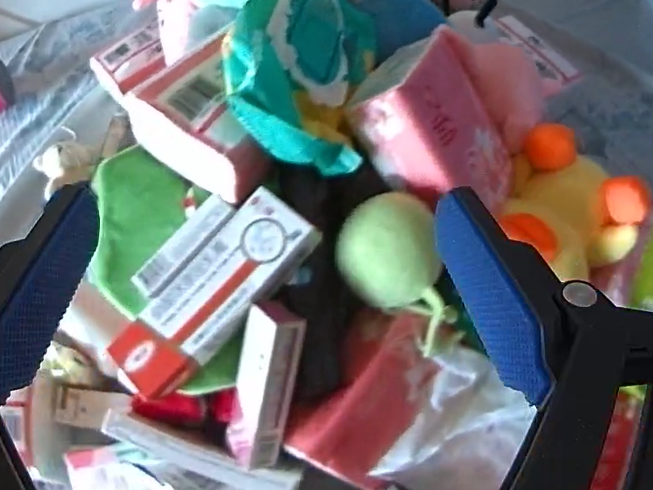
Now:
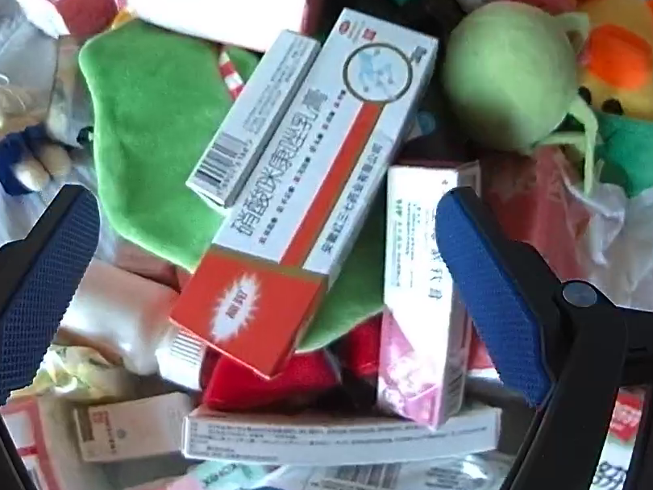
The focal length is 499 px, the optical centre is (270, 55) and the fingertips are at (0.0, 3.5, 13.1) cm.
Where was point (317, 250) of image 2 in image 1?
[190, 340]
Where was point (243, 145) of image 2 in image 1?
[168, 264]
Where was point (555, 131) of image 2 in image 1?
[410, 304]
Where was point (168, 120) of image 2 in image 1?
[142, 229]
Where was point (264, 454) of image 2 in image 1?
[147, 445]
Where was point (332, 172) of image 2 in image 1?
[213, 297]
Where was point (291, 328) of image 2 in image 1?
[165, 378]
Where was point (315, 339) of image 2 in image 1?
[190, 388]
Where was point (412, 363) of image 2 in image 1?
[242, 425]
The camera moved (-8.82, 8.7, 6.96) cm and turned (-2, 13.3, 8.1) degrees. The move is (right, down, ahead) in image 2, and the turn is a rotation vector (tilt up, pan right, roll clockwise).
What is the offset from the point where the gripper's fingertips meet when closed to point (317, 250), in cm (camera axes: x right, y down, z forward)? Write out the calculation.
Same point in image 1: (190, 340)
Lens distortion: noticeable, but triangulation still works here
With the camera's turn undone = (190, 340) rotated by (2, -13.3, -8.1) degrees = (110, 350)
Shift in x = 110 - 317 = -207 px
Pixels from centre = 110 - 270 = -160 px
Depth = (focal length * move right - pixels from centre * move ahead) / shift = (499 * (-8.82) - (-160) * 6.96) / (-207) = (-4401.18 - (-1113.6)) / (-207) = -3287.58 / (-207) = 15.9 cm
Right of the camera ≈ 1.6 cm
Down from the camera ≈ 6.6 cm
From the fingertips = (right, down, depth) - fingertips = (1.6, 6.6, 15.9) - (0.0, 3.5, 13.1) = (1.6, 3.1, 2.8) cm
Is that point where the fingertips would close? no
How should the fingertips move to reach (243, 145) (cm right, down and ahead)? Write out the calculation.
Same point in image 1: (168, 264)
Lens distortion: noticeable, but triangulation still works here
With the camera's turn undone = (168, 264) rotated by (2, -13.3, -8.1) degrees = (74, 279)
Shift in x = 74 - 243 = -169 px
Pixels from centre = 74 - 270 = -196 px
Depth = (focal length * move right - pixels from centre * move ahead) / shift = (499 * (-8.82) - (-196) * 6.96) / (-169) = (-4401.18 - (-1364.16)) / (-169) = -3037.02 / (-169) = 18.0 cm
Right of the camera = (x - centre x) * depth / focal length = (243 - 270) * 18.0 / 499 = -1.0 cm
Down from the camera = (y - centre y) * depth / focal length = (145 - 55) * 18.0 / 499 = 3.2 cm
From the fingertips = (right, down, depth) - fingertips = (-1.0, 3.2, 18.0) - (0.0, 3.5, 13.1) = (-1.0, -0.3, 4.9) cm
Is that point where the fingertips would close? no
